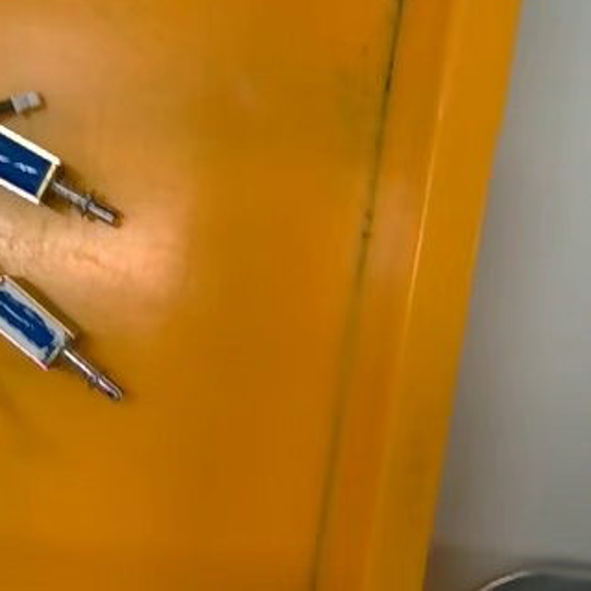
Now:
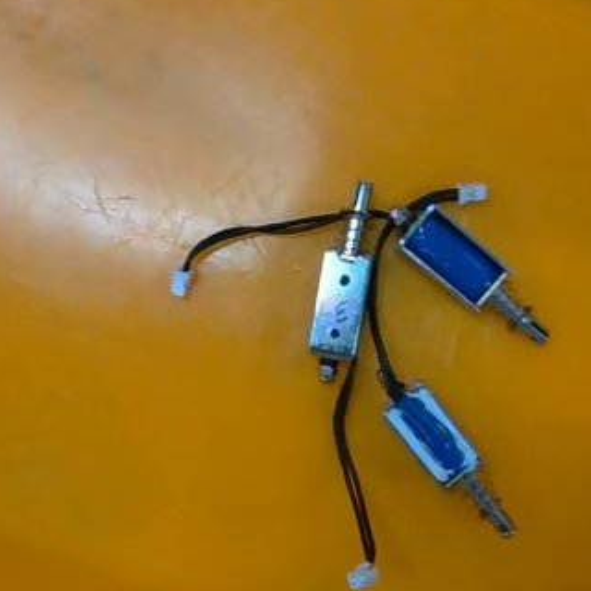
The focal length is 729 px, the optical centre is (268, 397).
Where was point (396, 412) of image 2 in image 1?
out of view
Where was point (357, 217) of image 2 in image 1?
out of view
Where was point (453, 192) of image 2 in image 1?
[8, 103]
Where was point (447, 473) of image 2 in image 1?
[43, 352]
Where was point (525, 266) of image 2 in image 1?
[92, 158]
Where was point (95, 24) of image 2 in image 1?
out of view
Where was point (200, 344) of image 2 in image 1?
out of view
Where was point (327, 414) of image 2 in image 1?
out of view
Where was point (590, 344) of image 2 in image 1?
[165, 217]
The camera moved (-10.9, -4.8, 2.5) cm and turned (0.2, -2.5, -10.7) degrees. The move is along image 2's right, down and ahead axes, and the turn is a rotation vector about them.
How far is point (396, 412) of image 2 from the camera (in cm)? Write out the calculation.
In image 1: out of view, so can't triangulate
Depth ≈ 20.9 cm
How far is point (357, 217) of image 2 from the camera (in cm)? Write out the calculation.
In image 1: out of view, so can't triangulate
Depth ≈ 20.8 cm
